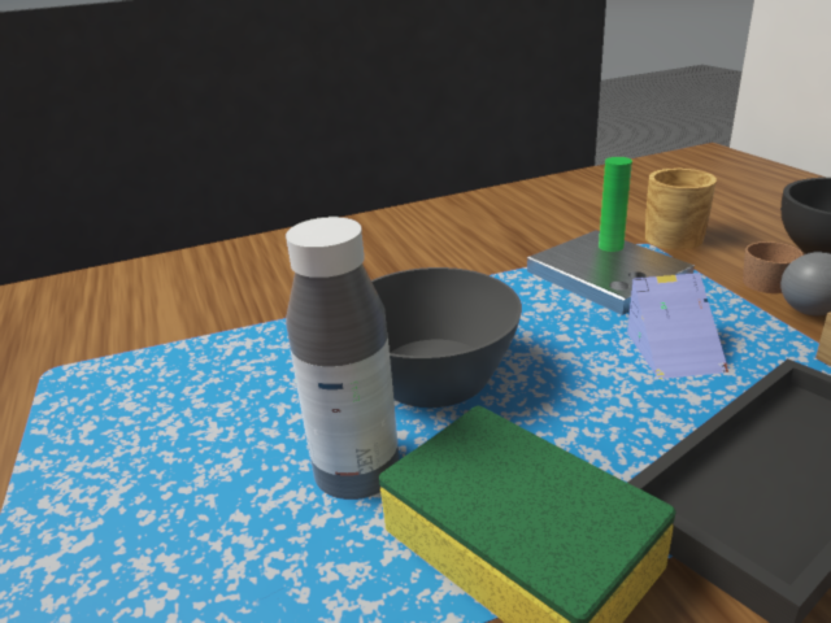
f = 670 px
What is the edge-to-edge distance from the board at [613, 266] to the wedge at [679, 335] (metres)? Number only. 0.022
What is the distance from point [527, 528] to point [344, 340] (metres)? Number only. 0.100
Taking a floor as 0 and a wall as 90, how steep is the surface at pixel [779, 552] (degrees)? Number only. 0
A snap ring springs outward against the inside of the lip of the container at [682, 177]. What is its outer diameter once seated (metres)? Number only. 0.042
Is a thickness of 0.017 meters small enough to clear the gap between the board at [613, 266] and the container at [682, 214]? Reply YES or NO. YES
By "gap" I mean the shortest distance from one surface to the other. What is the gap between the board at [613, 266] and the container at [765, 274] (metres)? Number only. 0.032
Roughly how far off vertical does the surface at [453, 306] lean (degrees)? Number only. 24
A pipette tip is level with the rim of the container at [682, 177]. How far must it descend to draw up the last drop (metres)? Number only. 0.044
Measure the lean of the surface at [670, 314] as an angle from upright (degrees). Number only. 53
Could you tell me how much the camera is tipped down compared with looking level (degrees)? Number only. 29
